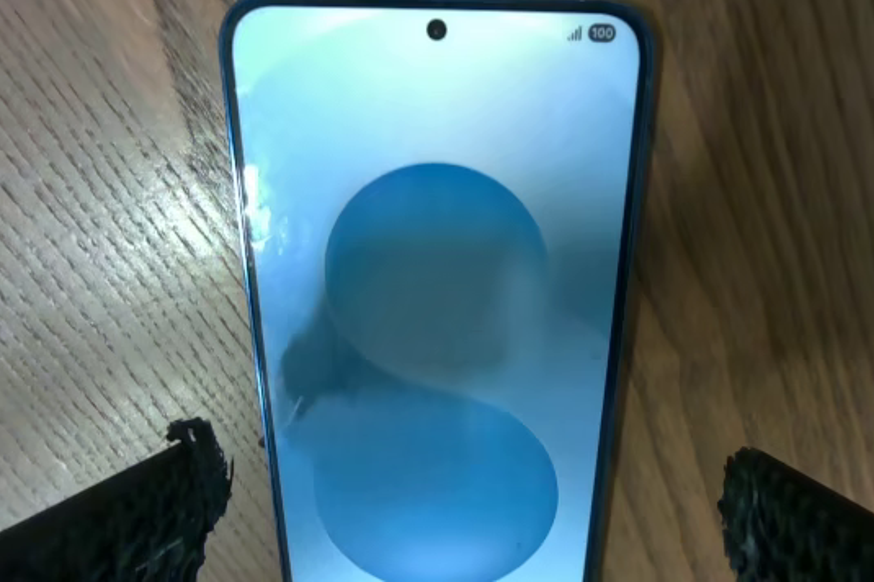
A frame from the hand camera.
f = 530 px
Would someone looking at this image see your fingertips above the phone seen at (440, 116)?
no
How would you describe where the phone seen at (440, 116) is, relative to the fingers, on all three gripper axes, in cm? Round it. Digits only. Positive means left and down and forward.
1, -6, 3
